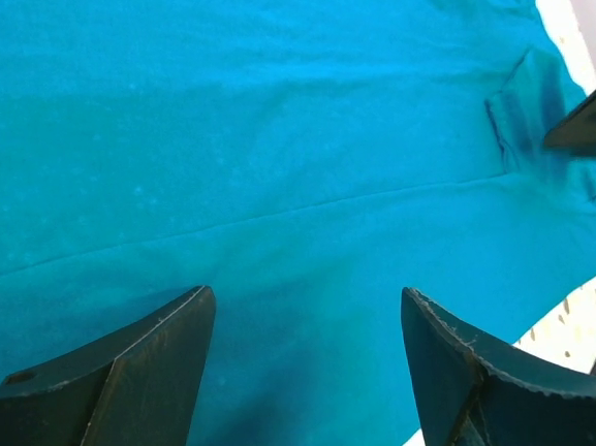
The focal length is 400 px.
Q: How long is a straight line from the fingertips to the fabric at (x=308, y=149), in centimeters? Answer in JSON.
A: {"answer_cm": 8.1}
